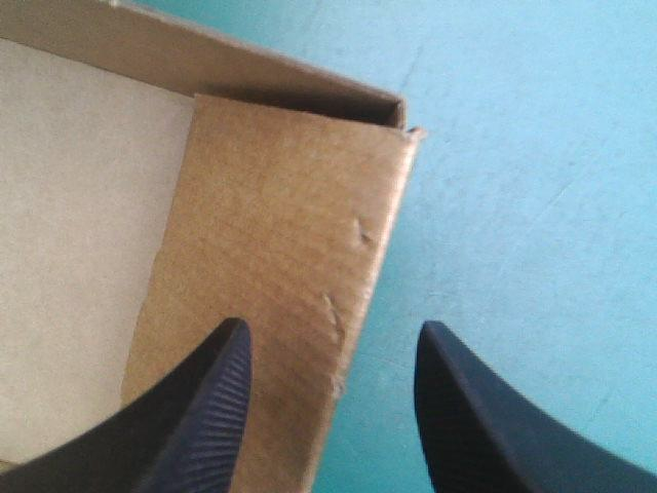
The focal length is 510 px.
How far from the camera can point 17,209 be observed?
0.713 ft

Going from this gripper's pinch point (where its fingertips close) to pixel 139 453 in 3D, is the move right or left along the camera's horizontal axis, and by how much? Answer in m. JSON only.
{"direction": "left", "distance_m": 0.026}

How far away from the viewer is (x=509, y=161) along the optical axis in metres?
0.22

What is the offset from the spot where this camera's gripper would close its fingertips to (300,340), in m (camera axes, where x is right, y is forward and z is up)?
(-0.008, 0.007, 0.002)

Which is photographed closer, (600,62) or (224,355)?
(224,355)

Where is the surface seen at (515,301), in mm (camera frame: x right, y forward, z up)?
(83, 226, -35)

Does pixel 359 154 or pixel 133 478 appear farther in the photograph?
pixel 359 154

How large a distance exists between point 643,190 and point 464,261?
0.08m

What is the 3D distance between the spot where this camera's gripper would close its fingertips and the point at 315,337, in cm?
0.7

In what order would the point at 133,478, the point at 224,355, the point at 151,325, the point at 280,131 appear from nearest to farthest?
the point at 133,478, the point at 224,355, the point at 280,131, the point at 151,325

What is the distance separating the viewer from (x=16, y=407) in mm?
226

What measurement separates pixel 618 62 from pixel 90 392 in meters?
0.27

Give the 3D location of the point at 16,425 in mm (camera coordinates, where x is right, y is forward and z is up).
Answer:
(-138, 227, -90)

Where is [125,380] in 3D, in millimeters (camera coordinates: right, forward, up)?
(-88, 222, -69)

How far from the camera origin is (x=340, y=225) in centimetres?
12.5

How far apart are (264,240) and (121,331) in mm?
111

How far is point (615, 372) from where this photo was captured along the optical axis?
22.9 centimetres

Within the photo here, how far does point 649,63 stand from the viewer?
0.705 ft

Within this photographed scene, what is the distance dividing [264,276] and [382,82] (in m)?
0.11

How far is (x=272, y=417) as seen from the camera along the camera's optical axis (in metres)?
0.13

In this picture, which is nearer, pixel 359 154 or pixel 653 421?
pixel 359 154

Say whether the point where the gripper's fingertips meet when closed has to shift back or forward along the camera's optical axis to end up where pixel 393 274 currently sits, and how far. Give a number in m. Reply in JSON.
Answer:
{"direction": "forward", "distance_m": 0.102}

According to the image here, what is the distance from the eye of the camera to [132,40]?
139 mm

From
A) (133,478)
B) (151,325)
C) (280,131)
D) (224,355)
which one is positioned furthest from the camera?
(151,325)

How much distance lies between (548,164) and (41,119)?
0.706ft

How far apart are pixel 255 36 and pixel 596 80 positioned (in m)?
0.14

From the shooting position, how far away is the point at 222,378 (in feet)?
0.31
